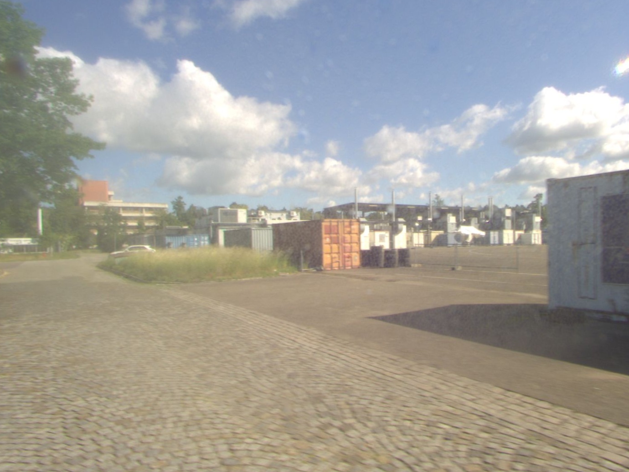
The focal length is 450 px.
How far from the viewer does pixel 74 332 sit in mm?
7907

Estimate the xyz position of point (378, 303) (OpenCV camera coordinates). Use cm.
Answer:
(157, 156, 1069)

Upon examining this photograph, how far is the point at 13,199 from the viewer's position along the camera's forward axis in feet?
103

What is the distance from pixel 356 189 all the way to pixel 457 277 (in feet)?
169

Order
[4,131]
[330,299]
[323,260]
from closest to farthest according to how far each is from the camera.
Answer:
[330,299] → [323,260] → [4,131]

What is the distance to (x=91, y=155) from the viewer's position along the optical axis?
29.4 m

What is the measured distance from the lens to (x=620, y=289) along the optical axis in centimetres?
732

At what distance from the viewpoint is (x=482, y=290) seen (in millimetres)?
12712

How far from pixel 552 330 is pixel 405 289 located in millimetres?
6272

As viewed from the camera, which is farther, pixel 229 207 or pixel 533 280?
pixel 229 207

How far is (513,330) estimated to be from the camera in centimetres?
713

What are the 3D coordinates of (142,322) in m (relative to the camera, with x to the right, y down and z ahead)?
(-3.28, 1.60, 8.90)

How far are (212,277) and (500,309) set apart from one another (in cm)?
1333

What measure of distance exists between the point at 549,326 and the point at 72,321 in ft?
29.5

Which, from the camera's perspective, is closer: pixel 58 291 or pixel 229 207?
pixel 58 291

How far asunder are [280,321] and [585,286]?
19.0 feet

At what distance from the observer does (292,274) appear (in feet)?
68.3

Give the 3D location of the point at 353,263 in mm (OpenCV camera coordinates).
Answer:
(2135, 1414, 23881)

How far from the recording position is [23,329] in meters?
8.28

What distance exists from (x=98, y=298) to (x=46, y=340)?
6068 mm

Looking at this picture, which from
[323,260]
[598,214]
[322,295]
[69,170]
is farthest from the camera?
[69,170]

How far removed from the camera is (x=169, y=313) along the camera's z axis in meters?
10.3

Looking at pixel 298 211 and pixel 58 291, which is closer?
pixel 58 291
